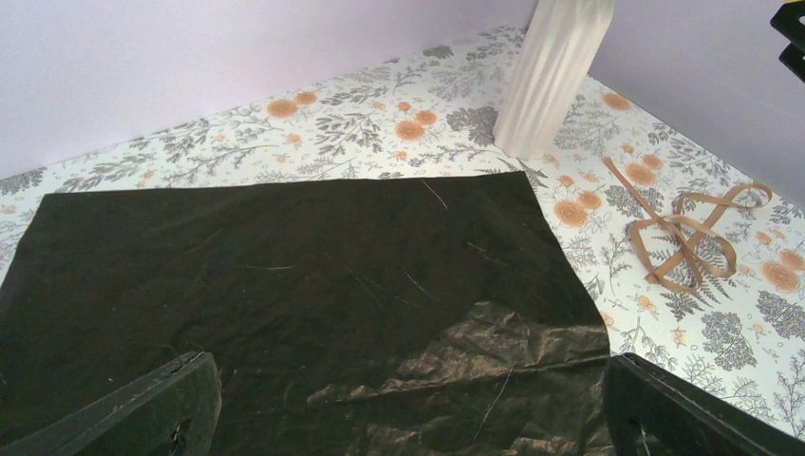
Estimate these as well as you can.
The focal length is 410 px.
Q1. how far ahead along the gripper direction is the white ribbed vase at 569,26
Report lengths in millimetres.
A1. 392mm forward.

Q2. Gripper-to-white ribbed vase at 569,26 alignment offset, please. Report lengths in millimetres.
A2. Just 160mm to the right and 81mm up.

